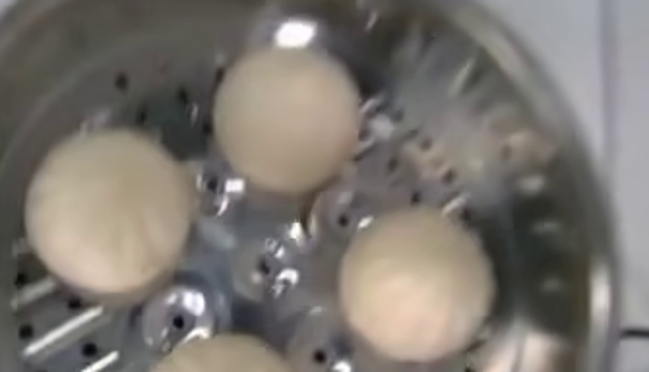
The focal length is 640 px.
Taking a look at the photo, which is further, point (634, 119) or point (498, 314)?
point (634, 119)

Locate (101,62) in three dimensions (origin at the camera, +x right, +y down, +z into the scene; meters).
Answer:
(-0.115, -0.063, 0.325)

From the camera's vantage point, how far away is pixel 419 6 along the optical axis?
326mm

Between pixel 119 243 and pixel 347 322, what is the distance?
0.391 ft

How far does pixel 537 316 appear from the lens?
29.4 cm

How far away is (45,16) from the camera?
0.275 m

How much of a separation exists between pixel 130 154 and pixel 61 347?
0.098 metres

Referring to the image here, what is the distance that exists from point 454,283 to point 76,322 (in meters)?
0.179

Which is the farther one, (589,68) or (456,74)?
(589,68)

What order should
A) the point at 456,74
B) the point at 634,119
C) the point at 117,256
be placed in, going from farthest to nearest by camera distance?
the point at 634,119
the point at 456,74
the point at 117,256

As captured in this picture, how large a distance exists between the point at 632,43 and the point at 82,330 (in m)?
0.560

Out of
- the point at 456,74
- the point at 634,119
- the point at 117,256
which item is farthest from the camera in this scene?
the point at 634,119

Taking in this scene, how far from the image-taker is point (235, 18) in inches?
13.64

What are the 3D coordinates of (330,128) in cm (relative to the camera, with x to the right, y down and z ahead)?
(0.2, -2.8, 32.2)

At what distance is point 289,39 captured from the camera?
0.361 m

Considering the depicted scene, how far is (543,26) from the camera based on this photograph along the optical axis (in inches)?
24.42

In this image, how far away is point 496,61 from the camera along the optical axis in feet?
1.032

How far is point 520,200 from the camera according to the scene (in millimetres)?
319

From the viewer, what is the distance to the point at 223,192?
0.330 m

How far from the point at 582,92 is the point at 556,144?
334 mm

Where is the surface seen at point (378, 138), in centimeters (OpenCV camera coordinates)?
(2.9, -2.6, 36.0)
